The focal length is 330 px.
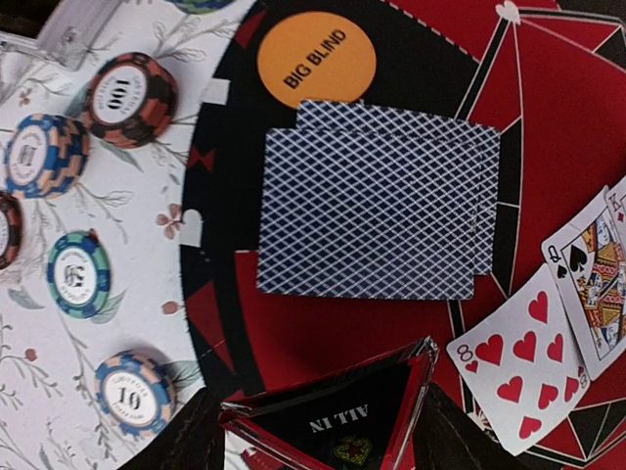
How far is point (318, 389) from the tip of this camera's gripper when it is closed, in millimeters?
12

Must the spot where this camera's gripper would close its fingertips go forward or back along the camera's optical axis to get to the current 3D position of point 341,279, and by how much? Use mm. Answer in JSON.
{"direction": "forward", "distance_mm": 28}

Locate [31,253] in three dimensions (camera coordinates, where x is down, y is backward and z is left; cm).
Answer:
(1.0, -12.7, 14.4)

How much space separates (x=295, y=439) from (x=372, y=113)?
116 millimetres

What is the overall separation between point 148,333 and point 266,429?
71 mm

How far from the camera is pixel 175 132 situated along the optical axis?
0.420 ft

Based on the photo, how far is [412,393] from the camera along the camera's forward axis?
8.4 cm

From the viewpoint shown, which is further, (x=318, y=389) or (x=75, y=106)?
(x=75, y=106)

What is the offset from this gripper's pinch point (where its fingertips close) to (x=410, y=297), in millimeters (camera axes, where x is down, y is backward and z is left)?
(-28, -27, -35)

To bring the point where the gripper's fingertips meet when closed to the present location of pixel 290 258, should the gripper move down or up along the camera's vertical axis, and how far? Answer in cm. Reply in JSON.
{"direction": "up", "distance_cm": 4.3}

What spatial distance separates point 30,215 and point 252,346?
0.433 ft

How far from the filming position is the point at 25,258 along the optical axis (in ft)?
0.417

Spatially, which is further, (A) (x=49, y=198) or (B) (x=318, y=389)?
(A) (x=49, y=198)

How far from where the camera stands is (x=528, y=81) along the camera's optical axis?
127 millimetres

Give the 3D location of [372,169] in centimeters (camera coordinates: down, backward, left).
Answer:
(-2.4, -12.3, -2.2)

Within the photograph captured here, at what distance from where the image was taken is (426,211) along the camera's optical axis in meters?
0.123

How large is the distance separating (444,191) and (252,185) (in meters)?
0.074

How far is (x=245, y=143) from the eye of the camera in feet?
0.413

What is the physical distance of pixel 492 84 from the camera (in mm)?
127

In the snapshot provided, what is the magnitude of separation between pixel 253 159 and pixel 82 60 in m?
0.115

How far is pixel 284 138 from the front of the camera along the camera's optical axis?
0.403 ft

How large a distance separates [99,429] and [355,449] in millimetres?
134

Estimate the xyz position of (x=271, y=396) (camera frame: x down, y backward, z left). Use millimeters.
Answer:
(47, -89, 13)

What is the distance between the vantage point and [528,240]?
0.414 ft

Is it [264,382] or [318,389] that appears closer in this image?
[318,389]
